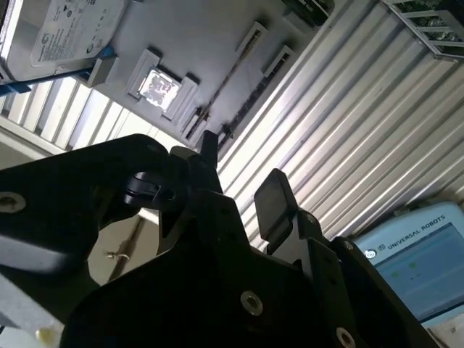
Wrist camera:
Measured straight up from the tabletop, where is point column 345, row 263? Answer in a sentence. Measured up from the tabletop, point column 345, row 263 is at 10 inches.
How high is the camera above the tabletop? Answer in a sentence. The camera is 13 inches above the tabletop.
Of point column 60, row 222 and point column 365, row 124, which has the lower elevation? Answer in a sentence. Of point column 60, row 222 and point column 365, row 124, point column 365, row 124 is lower.
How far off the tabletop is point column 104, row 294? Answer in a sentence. Measured up from the tabletop, point column 104, row 294 is at 11 inches.
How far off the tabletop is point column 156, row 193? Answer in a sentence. Point column 156, row 193 is 10 inches above the tabletop.
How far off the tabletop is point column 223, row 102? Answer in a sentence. Point column 223, row 102 is 0 inches above the tabletop.
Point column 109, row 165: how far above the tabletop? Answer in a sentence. Point column 109, row 165 is 10 inches above the tabletop.
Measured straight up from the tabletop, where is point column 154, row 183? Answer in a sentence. Point column 154, row 183 is 10 inches above the tabletop.
